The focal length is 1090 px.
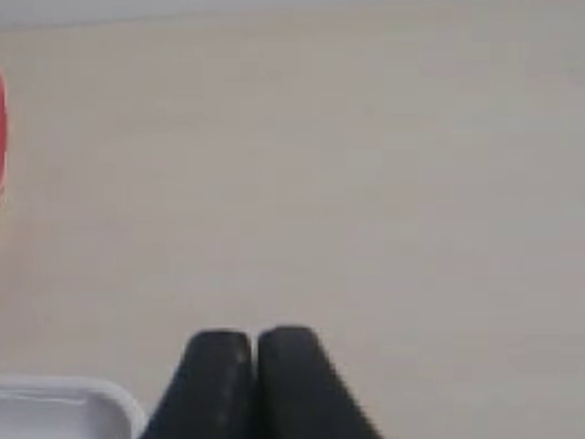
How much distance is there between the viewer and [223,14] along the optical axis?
687mm

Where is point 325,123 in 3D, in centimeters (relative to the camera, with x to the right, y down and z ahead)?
(1.7, -4.9, 56.4)

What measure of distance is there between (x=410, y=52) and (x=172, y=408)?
548 millimetres

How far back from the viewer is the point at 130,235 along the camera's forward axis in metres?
0.49

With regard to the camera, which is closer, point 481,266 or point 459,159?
point 481,266

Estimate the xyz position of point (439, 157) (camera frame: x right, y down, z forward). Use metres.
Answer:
(0.071, -0.030, 0.533)

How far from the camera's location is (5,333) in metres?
0.43

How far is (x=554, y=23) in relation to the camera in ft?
2.15

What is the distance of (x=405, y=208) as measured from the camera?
496 mm

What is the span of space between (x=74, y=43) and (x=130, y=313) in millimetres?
274

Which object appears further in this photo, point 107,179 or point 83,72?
point 83,72

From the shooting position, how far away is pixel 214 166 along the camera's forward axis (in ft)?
1.75

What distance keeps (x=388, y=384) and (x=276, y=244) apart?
97 mm

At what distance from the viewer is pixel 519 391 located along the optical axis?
0.40m

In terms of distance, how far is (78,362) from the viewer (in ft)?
1.37

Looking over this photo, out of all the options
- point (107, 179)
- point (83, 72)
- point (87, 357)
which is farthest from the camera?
point (83, 72)

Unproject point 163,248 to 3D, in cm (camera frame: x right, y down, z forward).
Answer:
(-5.6, 1.3, 47.8)

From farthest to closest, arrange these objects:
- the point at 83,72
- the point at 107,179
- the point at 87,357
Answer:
the point at 83,72 > the point at 107,179 > the point at 87,357

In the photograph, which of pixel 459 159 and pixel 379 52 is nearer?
pixel 459 159

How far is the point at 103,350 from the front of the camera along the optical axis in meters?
0.42

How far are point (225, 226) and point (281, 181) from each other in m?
0.04

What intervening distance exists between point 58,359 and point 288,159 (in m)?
0.17
